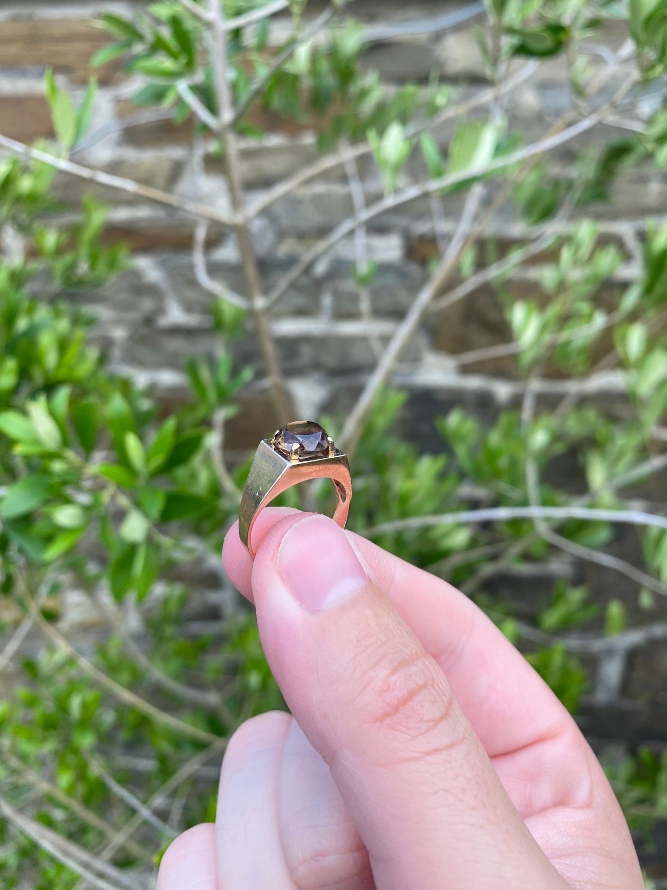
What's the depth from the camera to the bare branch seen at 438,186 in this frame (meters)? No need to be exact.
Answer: 0.35 m
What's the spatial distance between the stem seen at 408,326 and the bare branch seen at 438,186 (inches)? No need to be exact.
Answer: 4 in
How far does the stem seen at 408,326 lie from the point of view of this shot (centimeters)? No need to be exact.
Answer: 43 cm
